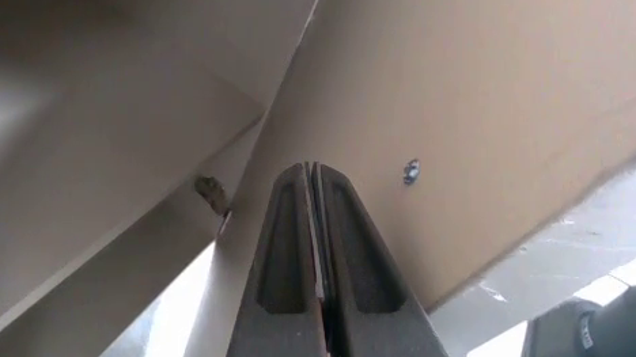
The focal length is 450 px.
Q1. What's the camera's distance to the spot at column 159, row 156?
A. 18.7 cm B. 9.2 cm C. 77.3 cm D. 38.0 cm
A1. D

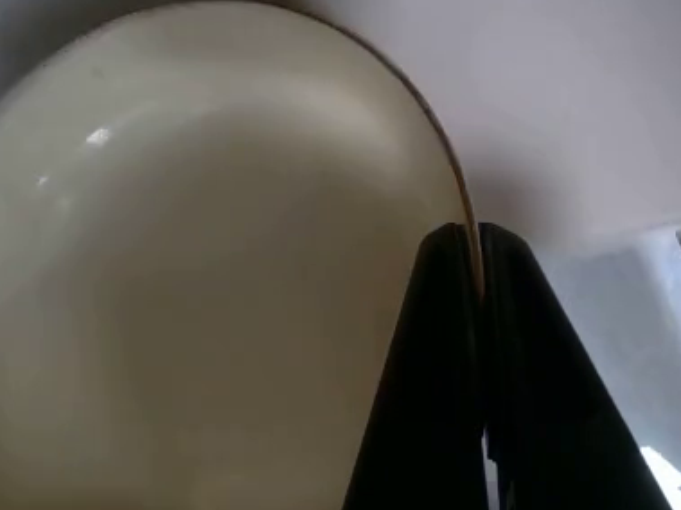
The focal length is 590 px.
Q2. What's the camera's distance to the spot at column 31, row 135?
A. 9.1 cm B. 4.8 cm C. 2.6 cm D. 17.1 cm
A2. D

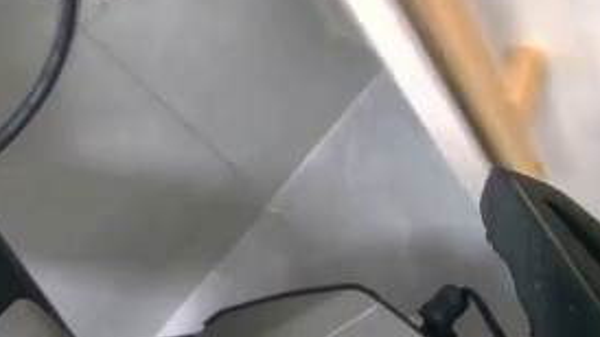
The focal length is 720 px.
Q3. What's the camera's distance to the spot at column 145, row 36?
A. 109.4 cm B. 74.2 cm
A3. B

